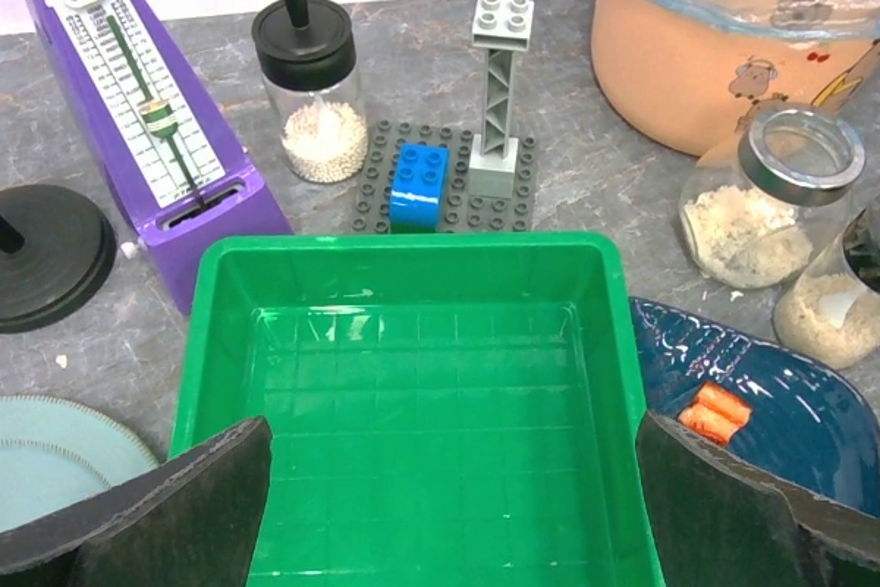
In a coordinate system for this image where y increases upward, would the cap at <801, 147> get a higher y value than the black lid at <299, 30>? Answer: no
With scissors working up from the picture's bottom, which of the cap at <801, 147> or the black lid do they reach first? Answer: the cap
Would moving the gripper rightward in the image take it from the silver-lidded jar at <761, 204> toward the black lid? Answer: no
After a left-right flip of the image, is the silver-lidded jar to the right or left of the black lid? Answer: left
